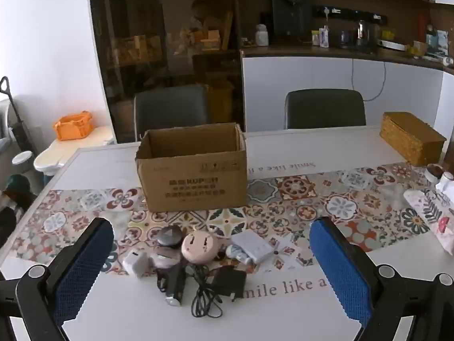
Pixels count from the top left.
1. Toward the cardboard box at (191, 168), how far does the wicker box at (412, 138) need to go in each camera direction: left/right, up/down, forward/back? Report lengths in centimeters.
68.1 to the left, 7.7 down, 9.6 back
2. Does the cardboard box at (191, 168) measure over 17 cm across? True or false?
True.
